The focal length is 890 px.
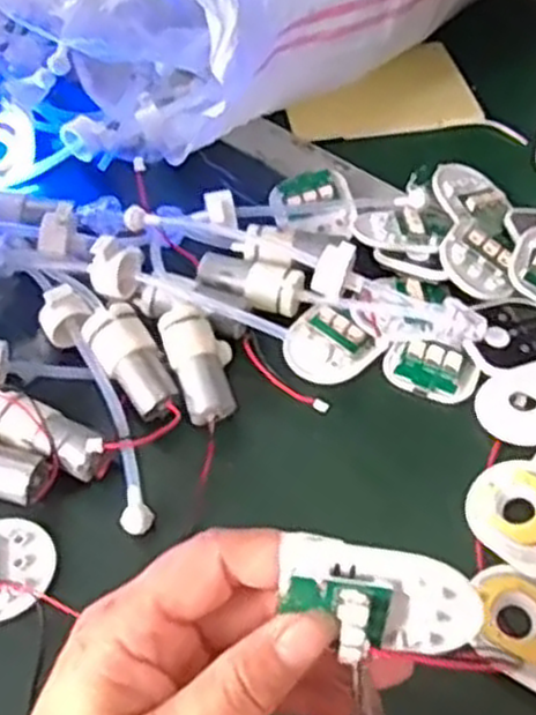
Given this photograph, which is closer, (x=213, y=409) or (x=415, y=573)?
(x=415, y=573)

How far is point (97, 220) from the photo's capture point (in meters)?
0.530

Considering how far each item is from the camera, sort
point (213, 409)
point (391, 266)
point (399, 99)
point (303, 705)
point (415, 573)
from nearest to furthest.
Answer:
point (415, 573) < point (303, 705) < point (213, 409) < point (391, 266) < point (399, 99)

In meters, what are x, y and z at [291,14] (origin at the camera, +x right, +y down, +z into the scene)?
(0.015, -0.213, 0.533)

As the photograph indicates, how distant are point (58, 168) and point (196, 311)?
7.20 inches

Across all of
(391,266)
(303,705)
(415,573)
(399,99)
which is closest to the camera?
(415,573)

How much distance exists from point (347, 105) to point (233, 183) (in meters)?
0.146

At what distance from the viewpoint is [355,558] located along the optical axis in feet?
0.844

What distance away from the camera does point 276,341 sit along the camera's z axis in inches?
19.43

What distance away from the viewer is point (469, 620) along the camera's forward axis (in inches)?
10.52

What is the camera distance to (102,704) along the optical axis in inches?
9.80

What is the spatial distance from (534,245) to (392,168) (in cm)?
16.7

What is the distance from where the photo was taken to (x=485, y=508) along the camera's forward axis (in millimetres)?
428

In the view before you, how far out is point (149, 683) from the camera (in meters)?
0.257

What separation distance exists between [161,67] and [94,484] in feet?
0.980

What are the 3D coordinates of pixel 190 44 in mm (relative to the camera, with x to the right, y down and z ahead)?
(-48, -194, 535)

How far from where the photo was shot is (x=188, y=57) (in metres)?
0.541

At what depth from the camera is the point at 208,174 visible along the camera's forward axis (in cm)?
57.3

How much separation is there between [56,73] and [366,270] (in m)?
0.244

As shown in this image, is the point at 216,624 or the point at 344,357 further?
the point at 344,357

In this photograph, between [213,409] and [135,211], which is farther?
[135,211]

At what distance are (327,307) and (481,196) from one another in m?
0.130

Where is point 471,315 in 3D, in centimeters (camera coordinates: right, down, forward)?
(10.8, -2.2, 46.5)
